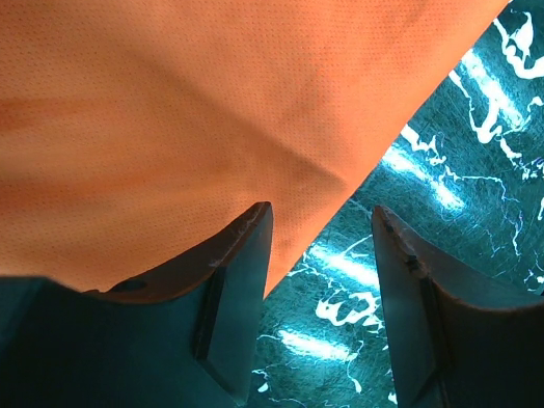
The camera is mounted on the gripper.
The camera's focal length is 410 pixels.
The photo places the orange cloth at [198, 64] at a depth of 4.8 inches.
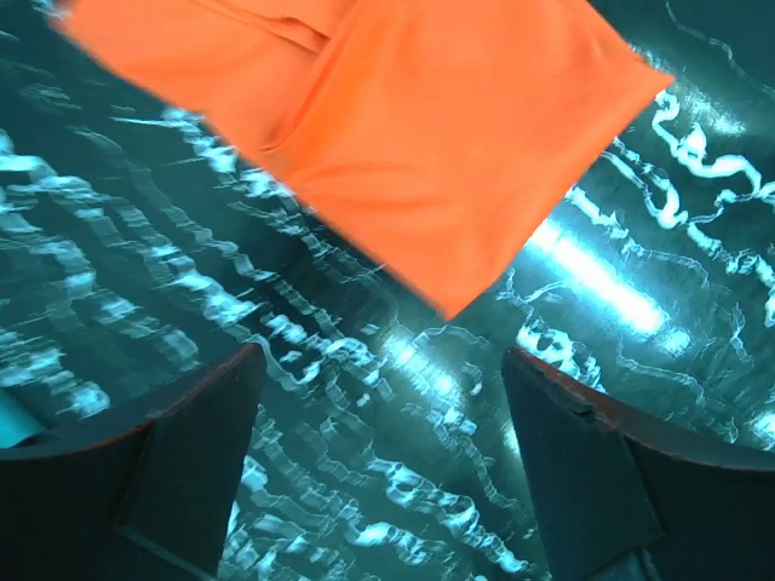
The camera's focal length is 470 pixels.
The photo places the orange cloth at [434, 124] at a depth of 12.6 inches.
